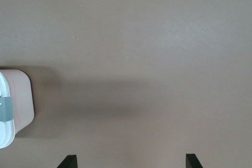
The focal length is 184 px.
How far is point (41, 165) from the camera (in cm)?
68.9
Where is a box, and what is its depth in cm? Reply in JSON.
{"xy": [10, 109], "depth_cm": 48.0}
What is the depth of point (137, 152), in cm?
65.1
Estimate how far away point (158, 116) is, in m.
0.617
